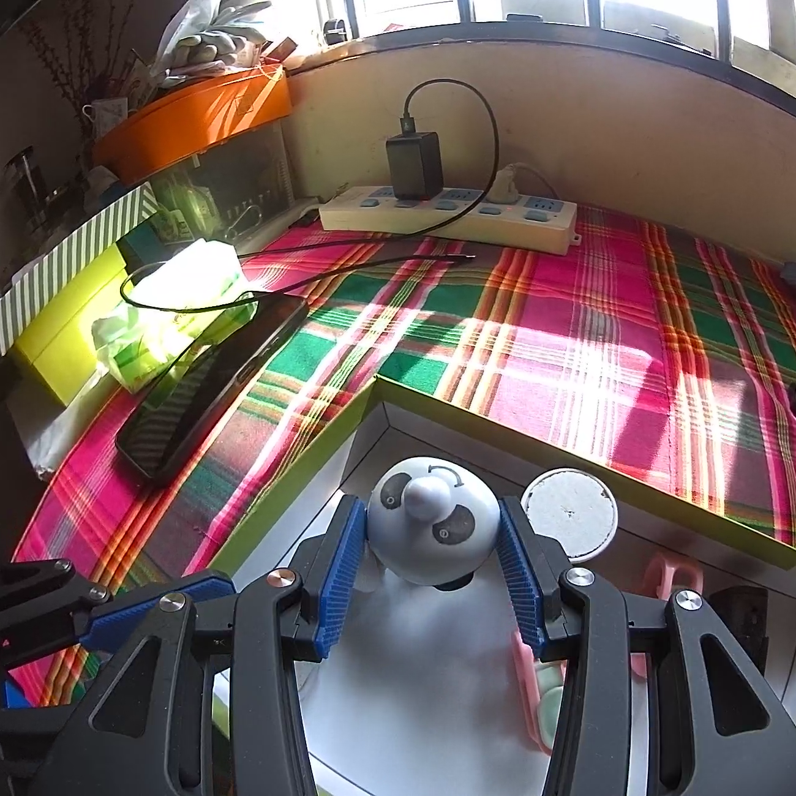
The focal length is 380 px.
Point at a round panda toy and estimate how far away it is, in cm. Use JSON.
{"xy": [433, 518], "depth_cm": 10.6}
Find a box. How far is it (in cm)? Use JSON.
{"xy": [413, 706], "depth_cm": 10.5}
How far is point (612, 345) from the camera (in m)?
0.206
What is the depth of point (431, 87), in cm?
30.5
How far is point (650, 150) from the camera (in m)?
0.270
